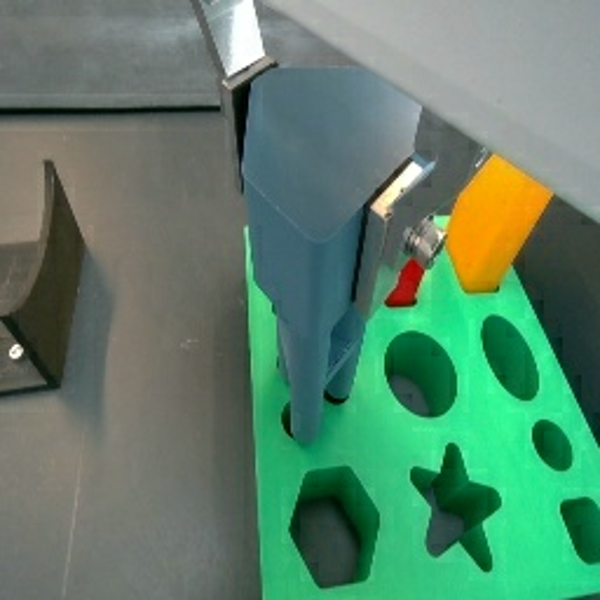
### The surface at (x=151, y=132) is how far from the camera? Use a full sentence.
The surface at (x=151, y=132) has a depth from the camera of 44.4 cm.

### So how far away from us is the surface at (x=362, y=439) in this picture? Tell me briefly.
The depth of the surface at (x=362, y=439) is 23.5 cm.

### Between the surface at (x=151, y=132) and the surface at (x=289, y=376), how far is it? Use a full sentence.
Going straight from the surface at (x=289, y=376) to the surface at (x=151, y=132) covers 35.8 cm.

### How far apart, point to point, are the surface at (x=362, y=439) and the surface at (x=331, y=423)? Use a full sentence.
The direct distance between the surface at (x=362, y=439) and the surface at (x=331, y=423) works out to 2.1 cm.

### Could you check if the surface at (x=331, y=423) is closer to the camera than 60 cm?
Yes.

